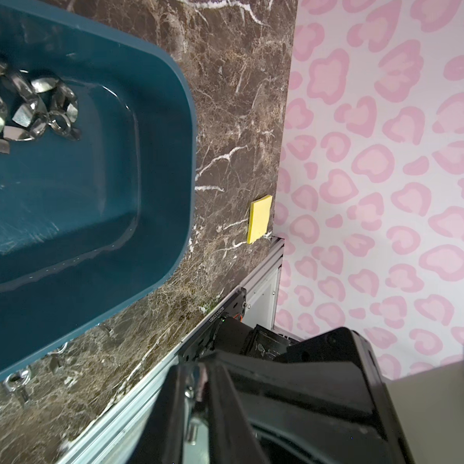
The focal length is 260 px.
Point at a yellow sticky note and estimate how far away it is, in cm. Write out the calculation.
Location: (261, 205)
Endpoints: (255, 240), (261, 198)
Size in the image = √((261 − 255)² + (240 − 198)²) = 42 px
Physical size ≈ 8.1 cm
Depth = focal length × physical size / size in the image = 260 × 8.1 / 42 = 50.1 cm
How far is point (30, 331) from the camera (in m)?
0.16
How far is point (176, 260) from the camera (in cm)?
22.9
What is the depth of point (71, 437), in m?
0.27
